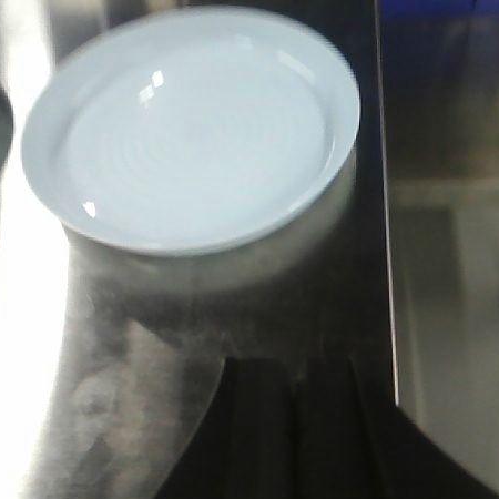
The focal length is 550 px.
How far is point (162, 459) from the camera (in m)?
0.227
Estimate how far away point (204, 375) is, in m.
0.246
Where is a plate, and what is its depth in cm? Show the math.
Pixel: (195, 126)
Opposite edges: (24, 130), (356, 130)
Apparent size = 356 - 24 = 332 px
Actual size ≈ 18.3 cm
Distance from the camera = focal length · actual size / apparent size = 550 · 18.3 / 332 = 30.3 cm
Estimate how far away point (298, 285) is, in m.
0.266
